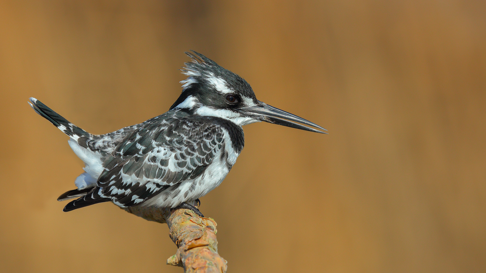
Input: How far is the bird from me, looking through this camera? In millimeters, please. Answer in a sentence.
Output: The bird lies at roughly 289 millimetres from the camera.
